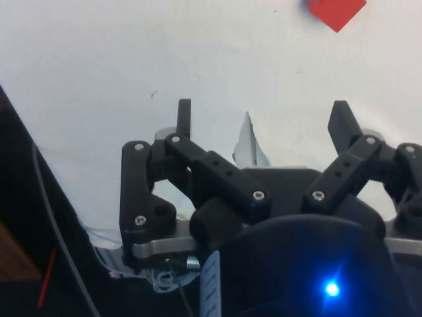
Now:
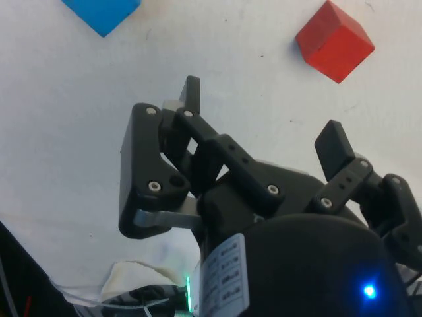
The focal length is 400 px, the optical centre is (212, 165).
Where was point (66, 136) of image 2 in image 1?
[108, 78]
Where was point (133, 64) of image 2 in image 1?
[168, 13]
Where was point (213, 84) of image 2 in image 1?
[234, 34]
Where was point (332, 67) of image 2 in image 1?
[332, 16]
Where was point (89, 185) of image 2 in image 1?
[122, 127]
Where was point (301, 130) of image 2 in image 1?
[306, 81]
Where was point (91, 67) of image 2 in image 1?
[134, 15]
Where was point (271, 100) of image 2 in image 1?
[281, 50]
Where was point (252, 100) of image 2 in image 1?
[265, 50]
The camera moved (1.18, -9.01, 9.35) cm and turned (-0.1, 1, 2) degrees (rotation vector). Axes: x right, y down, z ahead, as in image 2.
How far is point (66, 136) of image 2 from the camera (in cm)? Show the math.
In image 1: (108, 78)
Lens distortion: small
Corrected for the turn = (108, 78) rotated by (0.1, -1, -2) degrees = (97, 81)
Shift in y = 81 − 136 = -55 px
Pixels from centre = 81 − 165 = -84 px
Depth = (focal length × move down − pixels from centre × move ahead) / shift = (400 × (-9.01) − (-84) × 9.35) / (-55) = (-3604 − (-785.4)) / (-55) = -2818.6 / (-55) = 51.2 cm
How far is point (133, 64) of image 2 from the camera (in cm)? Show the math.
In image 1: (168, 13)
Lens distortion: small
Corrected for the turn = (168, 13) rotated by (0.1, -1, -2) degrees = (156, 14)
Shift in y = 14 − 64 = -50 px
Pixels from centre = 14 − 165 = -151 px
Depth = (focal length × move down − pixels from centre × move ahead) / shift = (400 × (-9.01) − (-151) × 9.35) / (-50) = (-3604 − (-1411.85)) / (-50) = -2192.15 / (-50) = 43.8 cm
